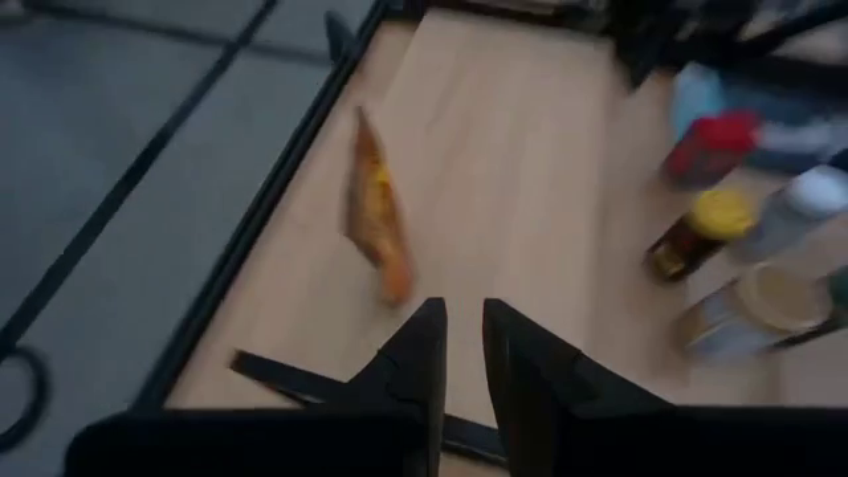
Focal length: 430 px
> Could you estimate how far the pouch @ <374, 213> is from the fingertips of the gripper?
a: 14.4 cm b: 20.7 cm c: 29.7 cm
a
